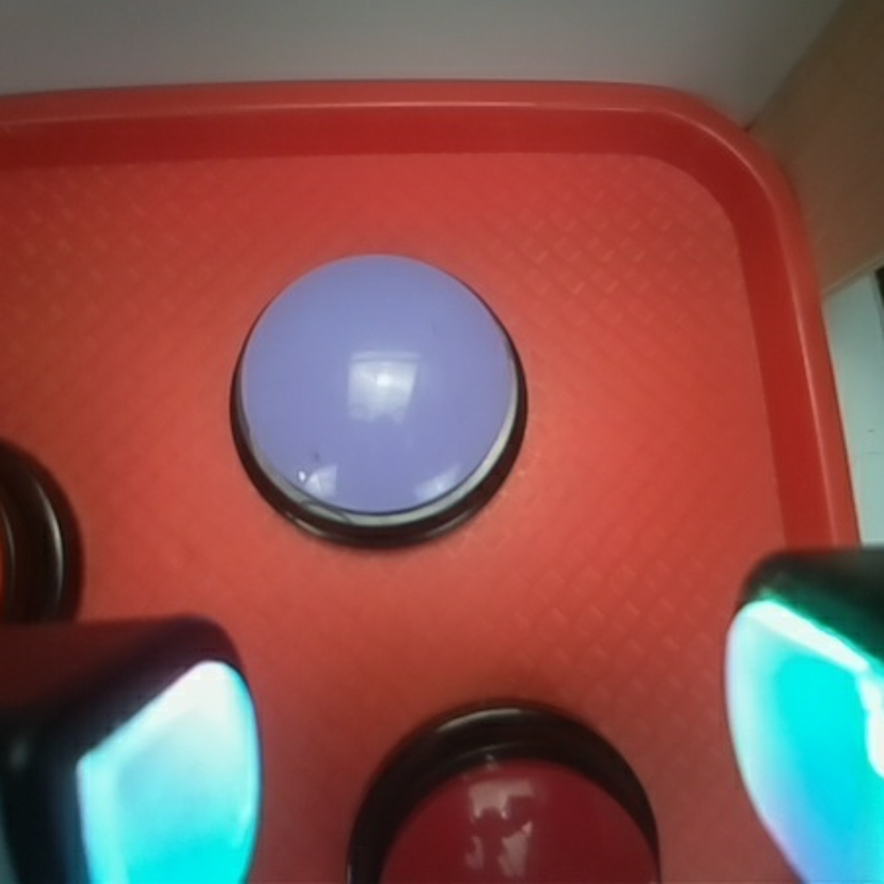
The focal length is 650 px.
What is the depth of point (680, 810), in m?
0.184
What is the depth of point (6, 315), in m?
0.188
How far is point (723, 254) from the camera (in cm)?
22.3
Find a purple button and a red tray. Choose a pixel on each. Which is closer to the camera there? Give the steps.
Purple button: at (397, 329), depth ≈ 17.1 cm
Red tray: at (130, 224), depth ≈ 19.9 cm
Comparison: 17.1 < 19.9
Closer: purple button
